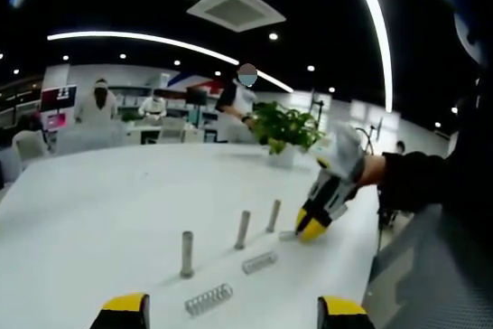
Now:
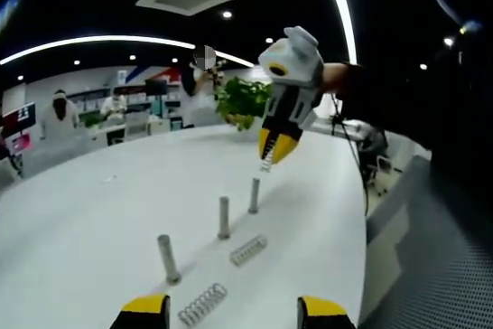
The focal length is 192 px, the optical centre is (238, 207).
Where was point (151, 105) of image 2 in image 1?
[188, 113]
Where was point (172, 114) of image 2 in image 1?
[208, 126]
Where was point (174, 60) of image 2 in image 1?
[217, 73]
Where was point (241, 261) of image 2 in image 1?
[251, 270]
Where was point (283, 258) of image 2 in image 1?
[289, 275]
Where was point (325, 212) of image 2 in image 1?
[337, 243]
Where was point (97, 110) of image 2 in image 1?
[136, 107]
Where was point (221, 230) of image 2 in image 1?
[238, 241]
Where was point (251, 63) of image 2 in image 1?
[291, 88]
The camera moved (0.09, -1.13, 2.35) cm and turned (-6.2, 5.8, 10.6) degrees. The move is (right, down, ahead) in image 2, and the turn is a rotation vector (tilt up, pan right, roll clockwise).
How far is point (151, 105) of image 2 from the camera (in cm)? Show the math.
Same point in image 1: (188, 113)
Lens distortion: too large to triangulate
Depth by eye ≈ 325.8 cm
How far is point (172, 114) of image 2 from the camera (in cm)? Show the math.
Same point in image 1: (208, 126)
Lens distortion: too large to triangulate
Depth by eye ≈ 351.5 cm
